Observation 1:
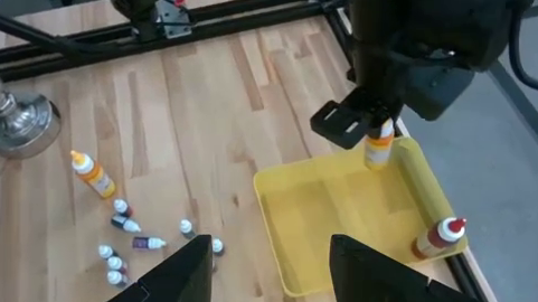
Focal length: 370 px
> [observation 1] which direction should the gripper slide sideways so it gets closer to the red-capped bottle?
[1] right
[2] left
1
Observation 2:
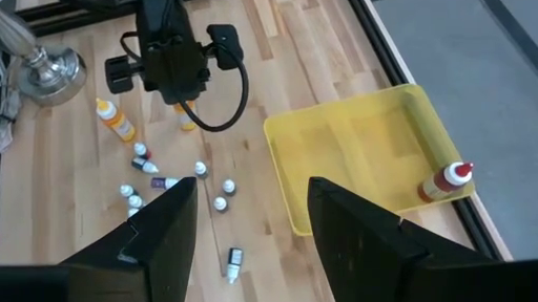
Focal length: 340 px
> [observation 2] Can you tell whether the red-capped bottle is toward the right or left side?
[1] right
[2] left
1
